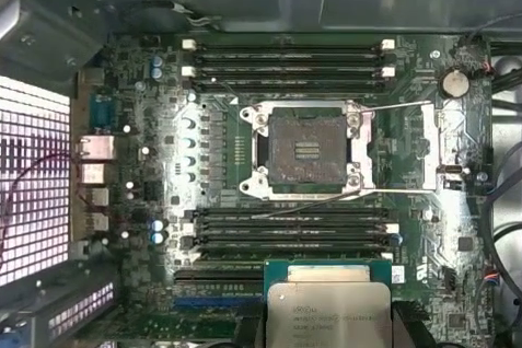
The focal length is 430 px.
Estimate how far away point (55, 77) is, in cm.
27.5
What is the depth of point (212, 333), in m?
0.270
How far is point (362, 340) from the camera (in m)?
0.144
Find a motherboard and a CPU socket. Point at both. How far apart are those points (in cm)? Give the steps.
Motherboard: at (240, 151), depth ≈ 33.4 cm
CPU socket: at (310, 157), depth ≈ 33.1 cm
Gap in the image plane ≈ 5.4 cm
Depth gap = 33.4 − 33.1 = 0.3 cm
Straight-line distance = √(gap in the image plane² + depth gap²) = √(5.4² + 0.3²) = 5.4 cm
